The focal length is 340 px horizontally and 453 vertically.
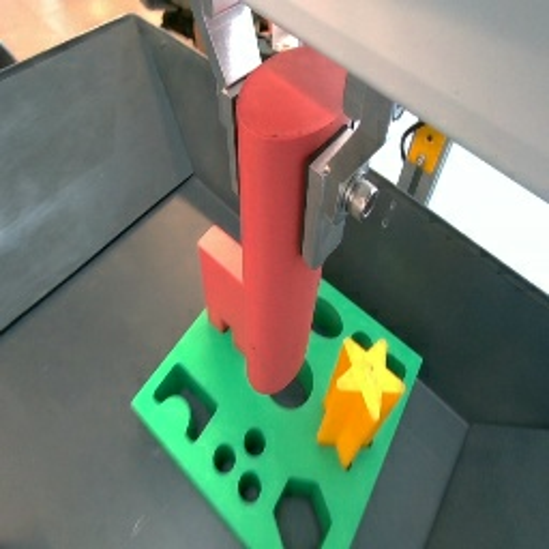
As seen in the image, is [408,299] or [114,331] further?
[114,331]

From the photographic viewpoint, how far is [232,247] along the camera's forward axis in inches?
12.28

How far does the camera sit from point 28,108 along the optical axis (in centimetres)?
44.6

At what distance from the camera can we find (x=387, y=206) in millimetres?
384

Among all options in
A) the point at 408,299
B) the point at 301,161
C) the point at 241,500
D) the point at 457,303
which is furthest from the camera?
the point at 408,299

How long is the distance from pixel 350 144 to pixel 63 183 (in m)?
0.477

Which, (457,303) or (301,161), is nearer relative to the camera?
(301,161)

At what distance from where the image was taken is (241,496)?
33.8 centimetres

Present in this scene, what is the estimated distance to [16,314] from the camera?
43.1 cm

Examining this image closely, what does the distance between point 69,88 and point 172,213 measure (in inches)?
7.55

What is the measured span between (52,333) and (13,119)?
218 millimetres

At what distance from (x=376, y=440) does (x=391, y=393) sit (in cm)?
9.9

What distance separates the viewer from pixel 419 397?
41.3 centimetres

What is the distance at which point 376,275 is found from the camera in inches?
16.51

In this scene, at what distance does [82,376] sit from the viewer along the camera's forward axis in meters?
0.406

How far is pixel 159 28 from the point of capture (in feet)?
1.651

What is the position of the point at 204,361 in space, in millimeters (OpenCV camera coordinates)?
(-70, 72, 369)

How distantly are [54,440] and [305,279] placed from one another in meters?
0.355

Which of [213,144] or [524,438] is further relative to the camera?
[213,144]

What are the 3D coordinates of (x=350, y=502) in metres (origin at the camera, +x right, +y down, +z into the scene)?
(0.077, 0.160, 0.309)

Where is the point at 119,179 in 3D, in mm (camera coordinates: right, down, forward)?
(-228, -109, 508)

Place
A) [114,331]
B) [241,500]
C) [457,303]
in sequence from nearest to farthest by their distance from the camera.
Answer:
1. [241,500]
2. [457,303]
3. [114,331]

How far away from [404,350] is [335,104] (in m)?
0.316
